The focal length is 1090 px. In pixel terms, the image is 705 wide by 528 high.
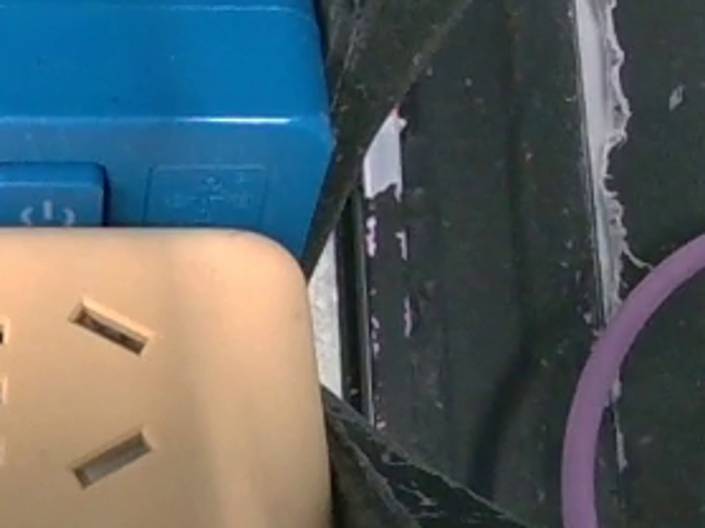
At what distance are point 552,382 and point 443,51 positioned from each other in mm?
98

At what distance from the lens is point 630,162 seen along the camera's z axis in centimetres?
32.2

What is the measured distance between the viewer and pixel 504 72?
1.072ft

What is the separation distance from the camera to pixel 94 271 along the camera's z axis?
0.355 ft

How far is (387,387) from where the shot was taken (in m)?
0.31

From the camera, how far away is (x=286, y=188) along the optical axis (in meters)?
0.12

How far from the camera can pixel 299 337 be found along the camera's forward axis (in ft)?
0.37

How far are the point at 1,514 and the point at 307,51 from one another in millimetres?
56

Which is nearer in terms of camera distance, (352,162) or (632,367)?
(352,162)

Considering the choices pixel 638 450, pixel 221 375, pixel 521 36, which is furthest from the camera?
pixel 521 36

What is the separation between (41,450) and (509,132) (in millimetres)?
243

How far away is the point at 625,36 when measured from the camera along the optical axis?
1.080 ft

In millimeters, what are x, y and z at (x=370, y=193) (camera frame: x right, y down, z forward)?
(3, -20, 319)

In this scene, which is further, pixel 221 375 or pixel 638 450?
pixel 638 450

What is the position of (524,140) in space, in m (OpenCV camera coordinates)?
(0.046, -0.035, 0.324)

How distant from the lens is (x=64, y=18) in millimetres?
110

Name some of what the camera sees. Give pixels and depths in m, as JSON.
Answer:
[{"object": "tan cube", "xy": [36, 382], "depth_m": 0.101}]
